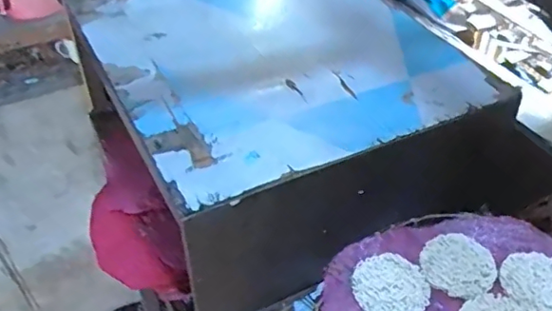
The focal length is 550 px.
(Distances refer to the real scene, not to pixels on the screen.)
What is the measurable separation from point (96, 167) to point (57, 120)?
0.632ft

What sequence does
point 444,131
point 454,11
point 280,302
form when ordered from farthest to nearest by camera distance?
1. point 454,11
2. point 280,302
3. point 444,131

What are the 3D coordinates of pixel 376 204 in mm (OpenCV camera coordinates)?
(139, 68, 754)

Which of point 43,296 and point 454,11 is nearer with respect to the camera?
point 454,11

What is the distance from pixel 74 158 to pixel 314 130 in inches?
31.26

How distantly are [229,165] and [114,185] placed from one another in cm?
36.4

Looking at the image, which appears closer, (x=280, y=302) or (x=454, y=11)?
(x=280, y=302)

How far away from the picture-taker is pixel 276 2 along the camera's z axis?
3.740ft

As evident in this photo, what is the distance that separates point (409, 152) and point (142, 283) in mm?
437

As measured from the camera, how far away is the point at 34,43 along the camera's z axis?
121.9cm

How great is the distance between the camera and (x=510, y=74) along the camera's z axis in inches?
43.86

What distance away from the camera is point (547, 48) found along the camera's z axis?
1.140m

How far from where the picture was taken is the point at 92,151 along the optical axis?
1.345 meters

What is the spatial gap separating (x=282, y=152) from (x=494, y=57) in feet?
2.240

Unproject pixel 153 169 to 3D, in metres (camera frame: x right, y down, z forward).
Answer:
(-0.147, 0.017, 0.682)

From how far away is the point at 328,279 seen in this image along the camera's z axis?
58.8 cm

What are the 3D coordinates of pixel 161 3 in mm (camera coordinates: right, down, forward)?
(-203, -272, 1013)

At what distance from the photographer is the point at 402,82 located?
0.834 meters

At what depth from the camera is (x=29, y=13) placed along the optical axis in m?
1.164

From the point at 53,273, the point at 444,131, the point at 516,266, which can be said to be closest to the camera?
the point at 516,266

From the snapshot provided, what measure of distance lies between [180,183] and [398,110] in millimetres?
323

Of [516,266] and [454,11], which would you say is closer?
[516,266]

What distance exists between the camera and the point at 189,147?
2.326 ft
